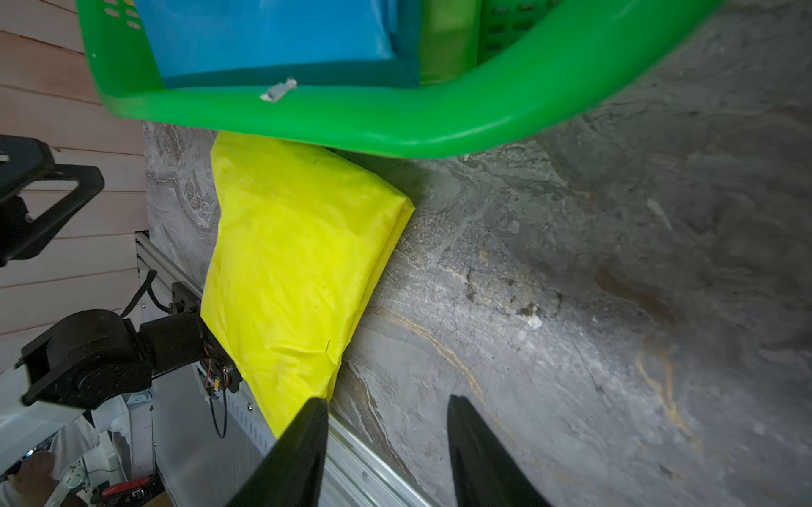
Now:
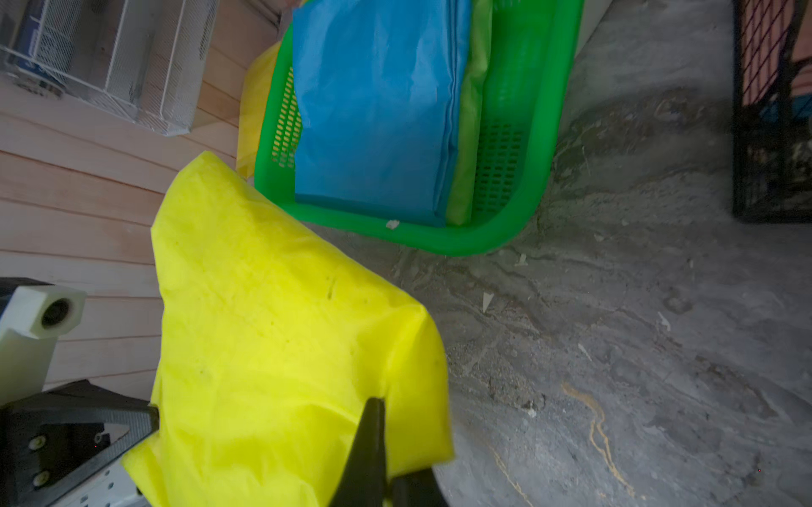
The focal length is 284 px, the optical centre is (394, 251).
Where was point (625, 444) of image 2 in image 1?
[709, 377]
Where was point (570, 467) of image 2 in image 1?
[590, 402]
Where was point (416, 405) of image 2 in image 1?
moved
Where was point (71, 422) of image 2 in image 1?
moved
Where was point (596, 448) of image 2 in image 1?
[646, 378]
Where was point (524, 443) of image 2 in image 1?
[516, 364]
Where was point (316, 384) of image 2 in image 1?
moved
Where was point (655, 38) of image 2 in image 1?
out of view
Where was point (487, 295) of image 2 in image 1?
hidden
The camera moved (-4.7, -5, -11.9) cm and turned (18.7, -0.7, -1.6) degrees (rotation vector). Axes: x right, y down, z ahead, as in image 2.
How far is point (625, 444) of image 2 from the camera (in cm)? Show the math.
Same point in image 1: (709, 377)
Lens distortion: small, but non-square pixels can throw off triangulation
Depth by eye ≈ 20.7 cm
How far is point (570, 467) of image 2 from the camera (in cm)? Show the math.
Same point in image 1: (590, 402)
Lens distortion: small, but non-square pixels can throw off triangulation
Depth by eye ≈ 22.4 cm
